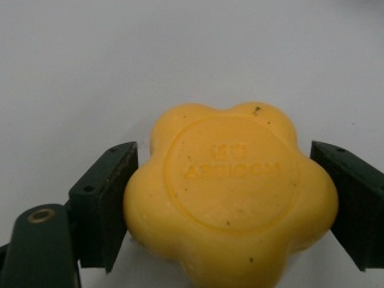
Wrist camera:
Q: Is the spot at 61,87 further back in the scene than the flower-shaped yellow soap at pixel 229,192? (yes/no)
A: Yes
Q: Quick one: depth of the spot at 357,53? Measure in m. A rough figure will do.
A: About 0.14 m
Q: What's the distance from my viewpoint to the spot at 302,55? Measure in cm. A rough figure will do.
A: About 14 cm
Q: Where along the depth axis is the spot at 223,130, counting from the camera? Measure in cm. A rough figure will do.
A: About 7 cm
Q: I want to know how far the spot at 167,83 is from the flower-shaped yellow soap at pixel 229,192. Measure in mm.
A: About 82 mm
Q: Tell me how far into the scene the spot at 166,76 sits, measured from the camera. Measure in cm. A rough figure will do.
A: About 13 cm
